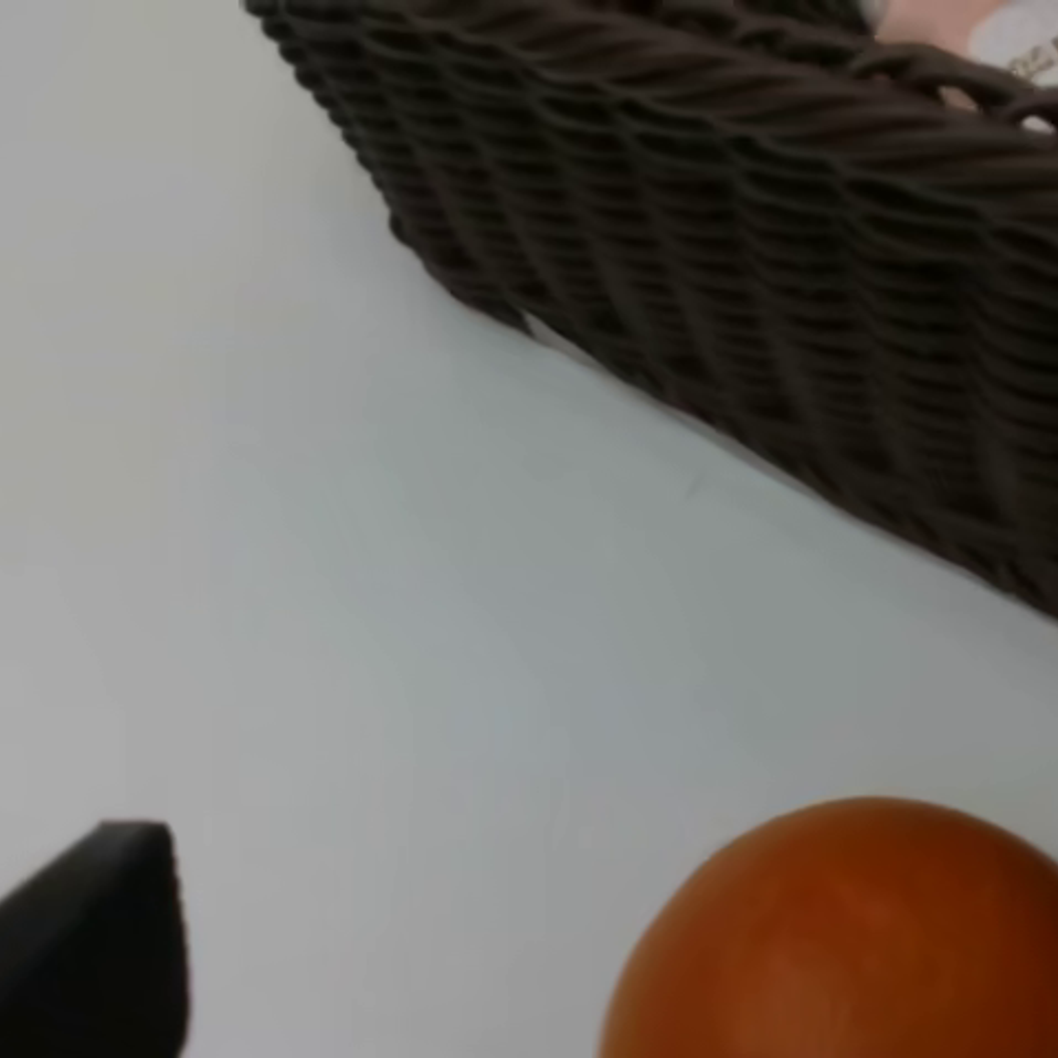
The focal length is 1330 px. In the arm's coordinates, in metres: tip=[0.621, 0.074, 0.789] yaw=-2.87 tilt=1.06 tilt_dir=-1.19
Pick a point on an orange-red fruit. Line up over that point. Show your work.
Orange-red fruit: pixel (860, 939)
Going straight down, the gripper lands at: (684, 994)
Error right in the picture: about 0.019 m
Error up in the picture: about 0.003 m
Picture right, in the arm's axes = (cos(yaw), sin(yaw)) = (cos(-2.87), sin(-2.87)) = (-0.963, -0.268)
Picture up, in the arm's axes = (-sin(yaw), cos(yaw)) = (0.268, -0.963)
Move = error right * picture right + error up * picture up = 0.019 * (-0.963, -0.268) + 0.003 * (0.268, -0.963) = (-0.017, -0.008) m
Target = tip + move = (0.621, 0.074) + (-0.017, -0.008) = (0.604, 0.066) m
Length of the move = sqrt((-0.017)^2 + (-0.008)^2) = 0.019 m
Already lined up (within 0.02 m)? 0.019 < 0.02, so yes
